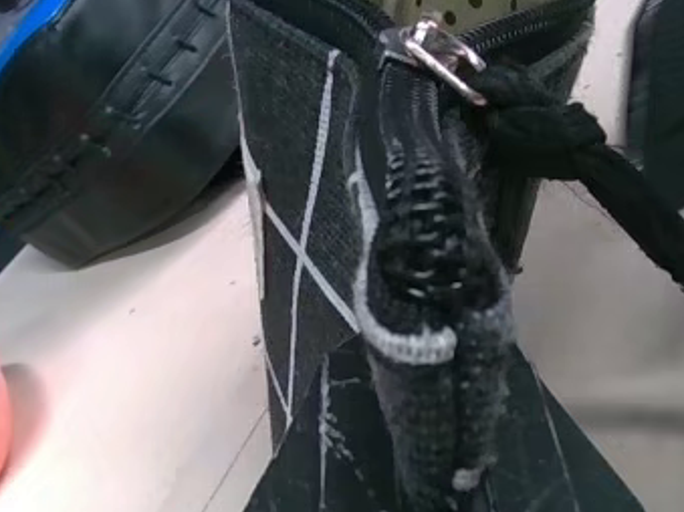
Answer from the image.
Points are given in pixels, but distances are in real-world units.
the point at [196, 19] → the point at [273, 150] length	261 millimetres
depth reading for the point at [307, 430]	72 millimetres
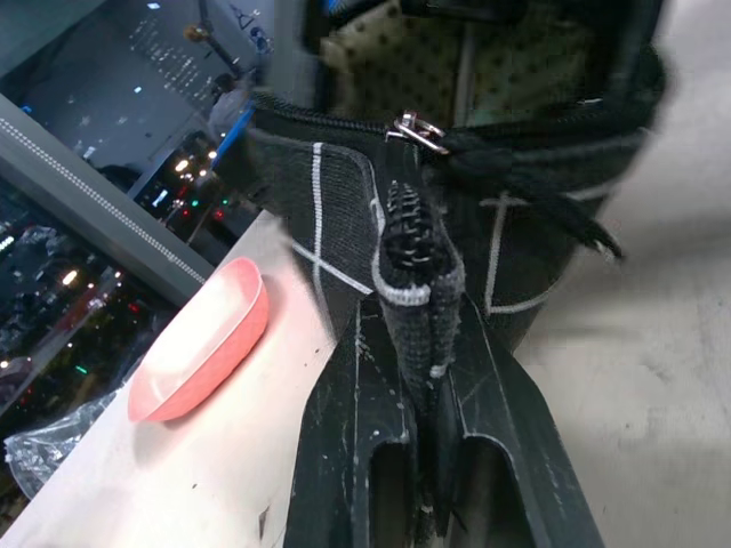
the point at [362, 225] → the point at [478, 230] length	25 millimetres
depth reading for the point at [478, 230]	98 millimetres
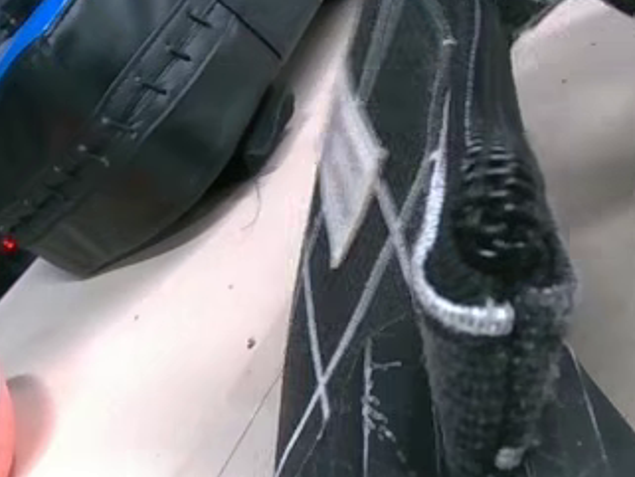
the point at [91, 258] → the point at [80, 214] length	47 millimetres
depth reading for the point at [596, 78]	245 millimetres
